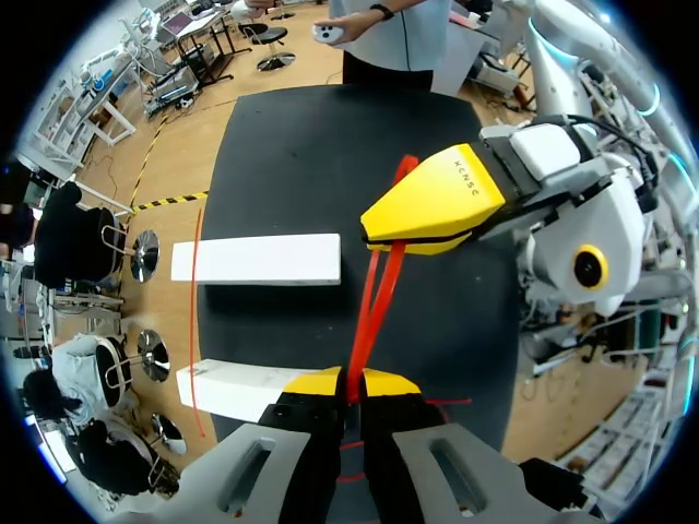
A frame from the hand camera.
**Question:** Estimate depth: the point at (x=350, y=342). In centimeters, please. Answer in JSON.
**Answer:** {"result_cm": 39.8}

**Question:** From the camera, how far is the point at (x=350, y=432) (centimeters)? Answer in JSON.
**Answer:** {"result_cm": 37.3}

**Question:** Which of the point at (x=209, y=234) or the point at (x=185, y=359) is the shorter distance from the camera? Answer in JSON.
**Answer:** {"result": "point at (x=209, y=234)"}

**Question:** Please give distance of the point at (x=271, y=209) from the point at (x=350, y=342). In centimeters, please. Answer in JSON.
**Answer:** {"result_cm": 29.4}

